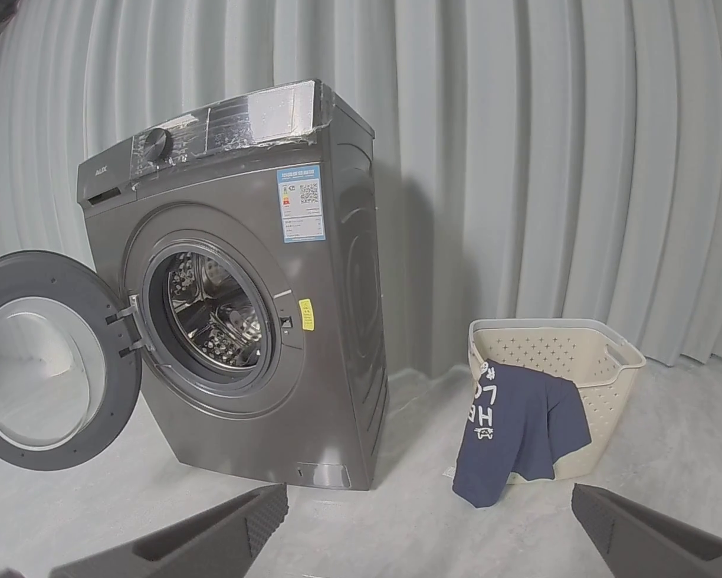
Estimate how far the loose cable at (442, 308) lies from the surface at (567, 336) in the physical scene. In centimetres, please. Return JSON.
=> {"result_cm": null}
Locate the basket with one point. Return JSON.
=> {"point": [585, 355]}
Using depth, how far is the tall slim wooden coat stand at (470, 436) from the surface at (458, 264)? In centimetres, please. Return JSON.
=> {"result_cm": null}
